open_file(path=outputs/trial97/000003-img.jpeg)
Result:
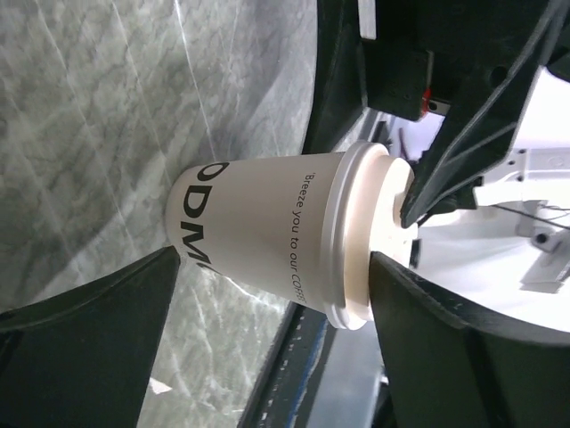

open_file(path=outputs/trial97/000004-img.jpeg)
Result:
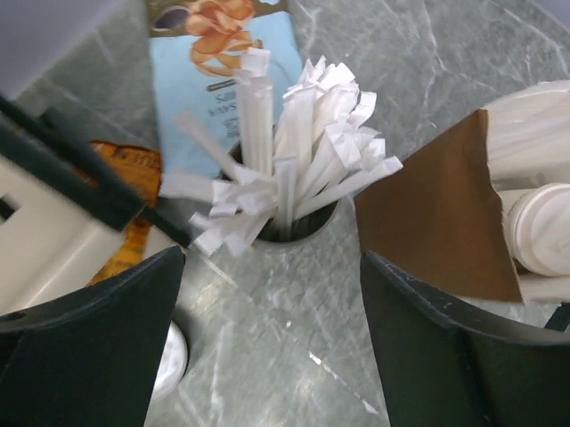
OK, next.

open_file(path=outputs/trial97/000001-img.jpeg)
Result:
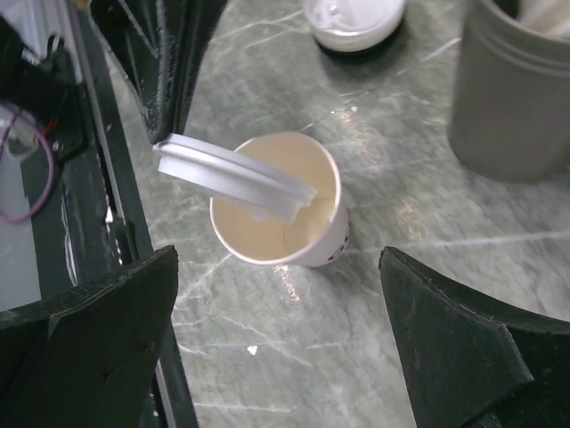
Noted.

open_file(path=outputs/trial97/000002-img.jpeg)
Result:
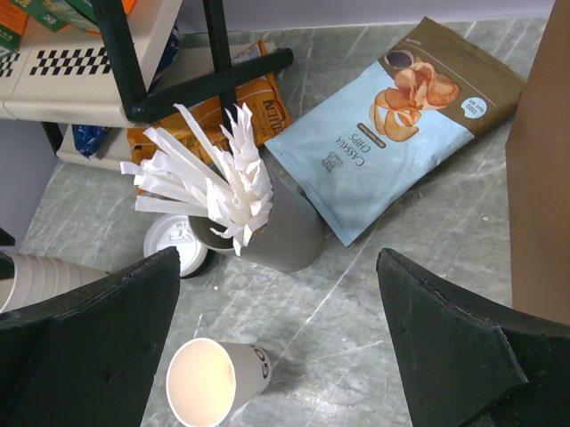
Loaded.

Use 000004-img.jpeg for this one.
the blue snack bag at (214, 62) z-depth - 17 inches
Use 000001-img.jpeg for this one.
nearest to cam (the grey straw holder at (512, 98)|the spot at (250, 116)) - The grey straw holder at (512, 98)
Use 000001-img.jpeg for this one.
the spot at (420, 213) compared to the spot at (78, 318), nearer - The spot at (78, 318)
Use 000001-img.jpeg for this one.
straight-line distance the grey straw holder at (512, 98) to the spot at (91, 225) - 17 inches
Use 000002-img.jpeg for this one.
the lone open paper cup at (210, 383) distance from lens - 16 inches
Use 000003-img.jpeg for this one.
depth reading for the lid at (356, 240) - 5 inches
